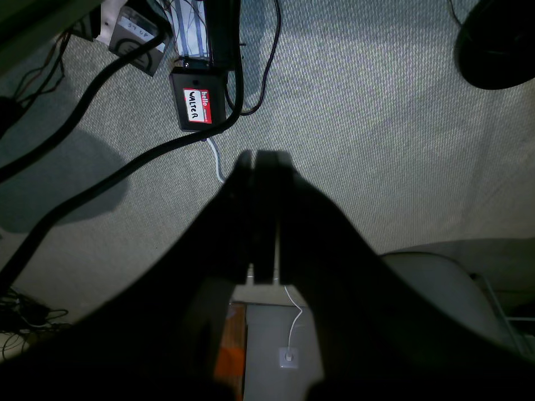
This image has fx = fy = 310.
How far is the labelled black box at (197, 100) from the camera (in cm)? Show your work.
Real span ≈ 12.4 cm
Opposite edges: (197, 69), (197, 130)
Span in pixels = 130 − 69 = 61 px
Depth = focal length × real span ÷ span in pixels = 310 × 12.4 ÷ 61 = 63.0 cm
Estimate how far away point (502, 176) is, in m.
0.900
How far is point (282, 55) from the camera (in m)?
0.632
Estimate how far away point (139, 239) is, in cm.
113.2
